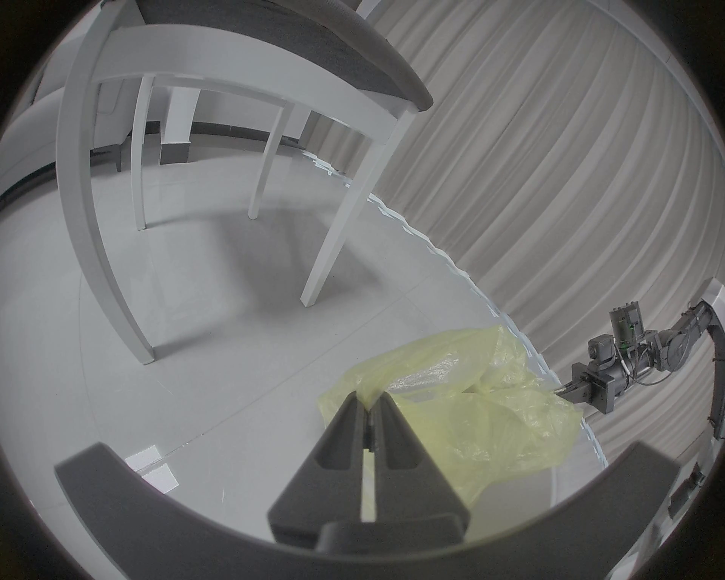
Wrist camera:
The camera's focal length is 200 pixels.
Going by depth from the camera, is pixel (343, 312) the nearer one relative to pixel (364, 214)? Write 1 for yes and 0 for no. 1
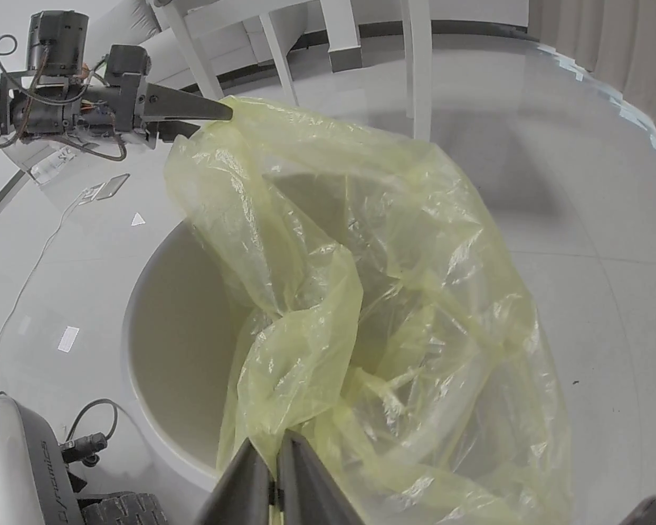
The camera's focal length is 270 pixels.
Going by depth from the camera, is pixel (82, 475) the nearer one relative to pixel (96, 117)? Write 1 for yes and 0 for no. 0
